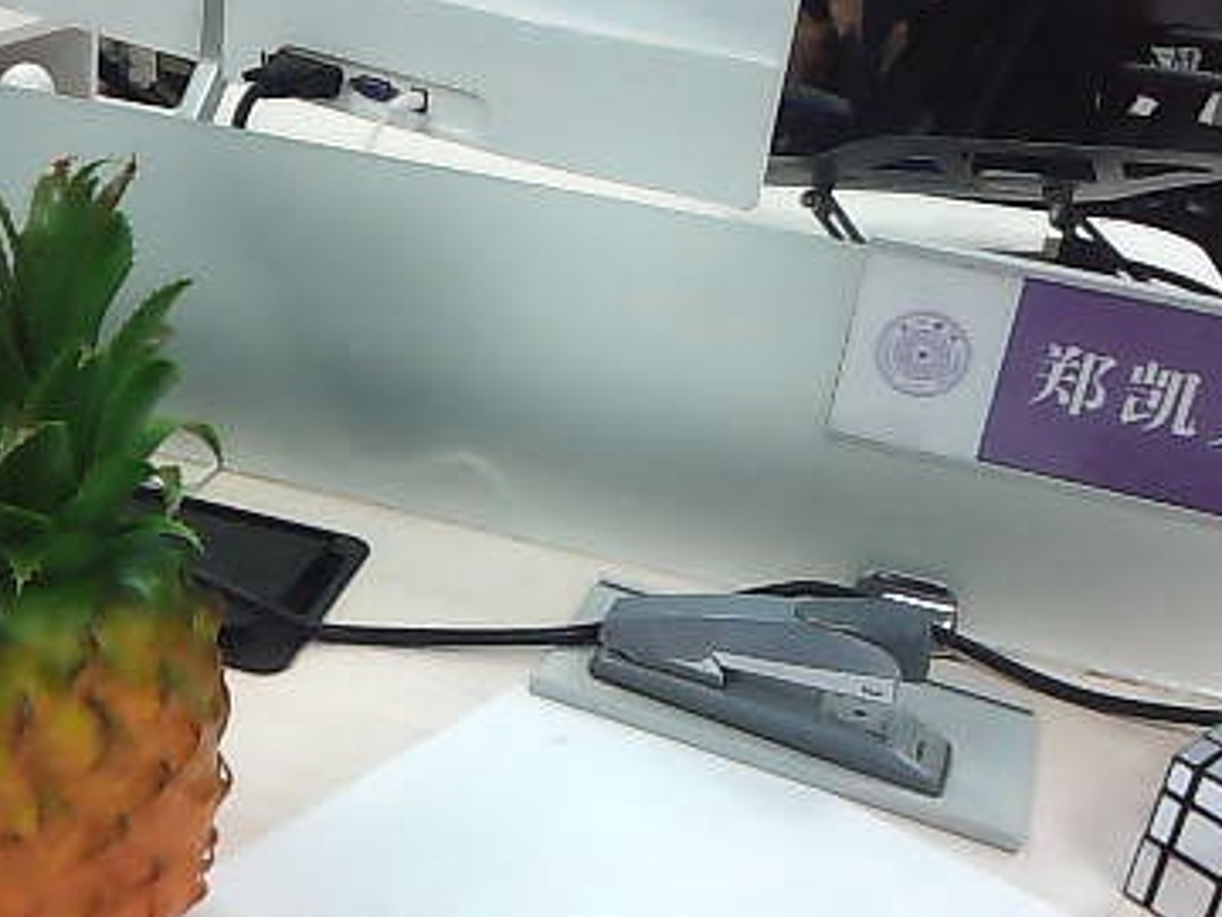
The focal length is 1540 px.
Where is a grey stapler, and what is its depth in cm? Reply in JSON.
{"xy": [802, 674], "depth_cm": 56.0}
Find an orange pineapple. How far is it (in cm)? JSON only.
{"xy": [39, 779], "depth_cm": 38.3}
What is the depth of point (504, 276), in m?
0.658
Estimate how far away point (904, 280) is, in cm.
60.2
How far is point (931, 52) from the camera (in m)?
1.591
